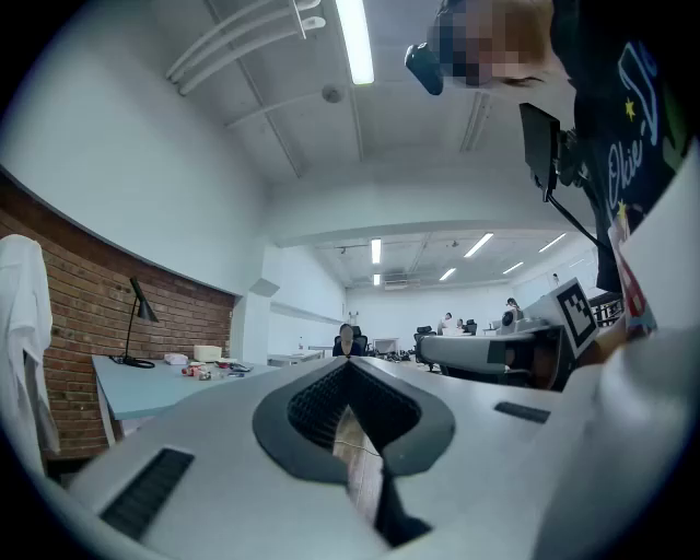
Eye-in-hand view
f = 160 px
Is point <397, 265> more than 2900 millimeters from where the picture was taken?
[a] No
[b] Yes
[b]
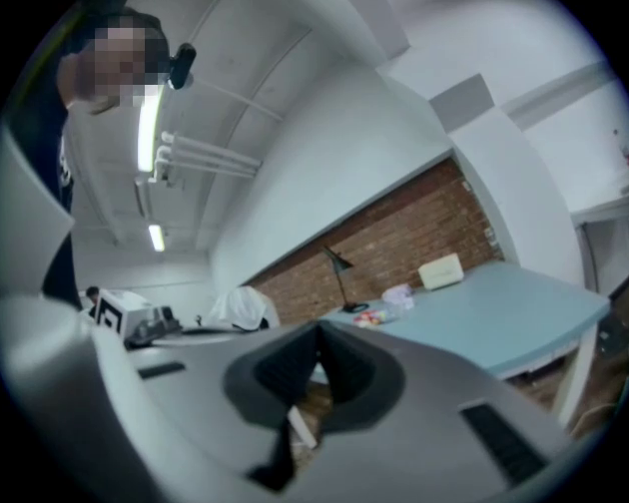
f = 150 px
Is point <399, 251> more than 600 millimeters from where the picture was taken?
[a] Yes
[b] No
[a]
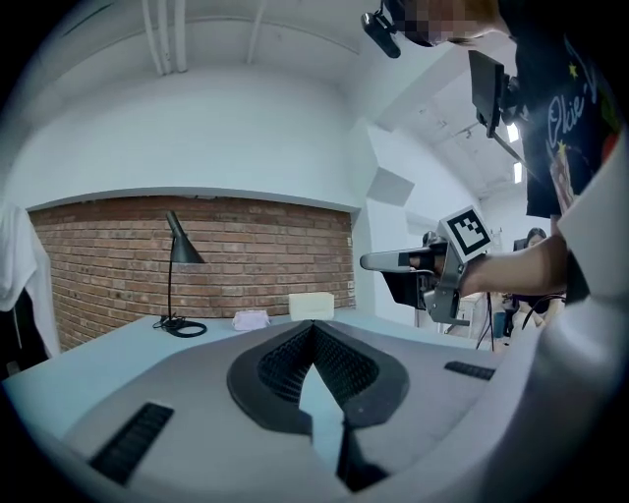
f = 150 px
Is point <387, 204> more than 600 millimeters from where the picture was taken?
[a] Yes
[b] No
[a]
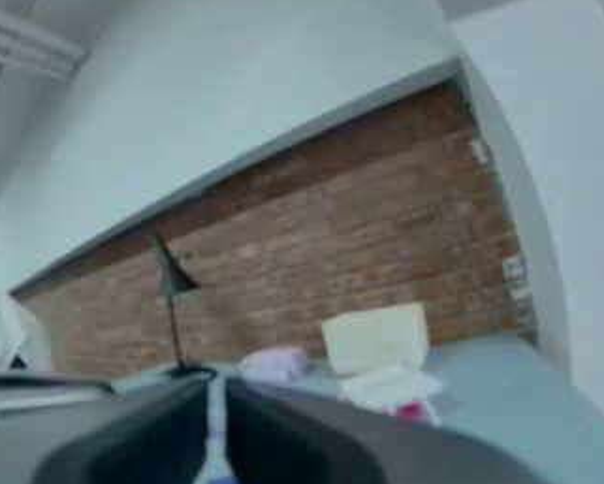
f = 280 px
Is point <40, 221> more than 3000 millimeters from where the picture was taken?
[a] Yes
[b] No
[b]
